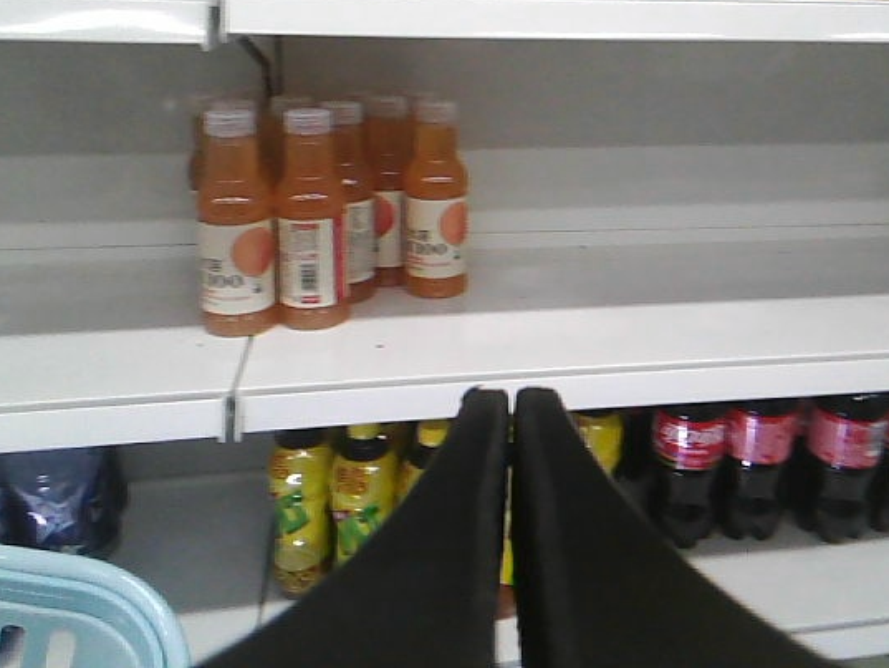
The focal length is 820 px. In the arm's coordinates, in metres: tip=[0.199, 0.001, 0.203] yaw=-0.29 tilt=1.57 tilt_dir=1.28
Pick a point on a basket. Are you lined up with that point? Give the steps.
Basket: at (70, 610)
Where the gripper would land if lowered vertically: below the picture
Offset right in the picture ≈ -0.150 m
Offset up in the picture ≈ 0.132 m
Picture right, in the arm's axes = (cos(yaw), sin(yaw)) = (cos(-0.29), sin(-0.29)) = (0.958, -0.286)
Picture up, in the arm's axes = (-sin(yaw), cos(yaw)) = (0.286, 0.958)
Move = offset right · picture right + offset up · picture up = -0.150 · (0.958, -0.286) + 0.132 · (0.286, 0.958) = (-0.106, 0.169) m
Target = tip + move = (0.199, 0.001) + (-0.106, 0.169) = (0.093, 0.170) m
Length of the move = √((-0.106)² + 0.169²) = 0.199 m
Lined up (within 0.02 m)? 0.199 ≥ 0.02, so no
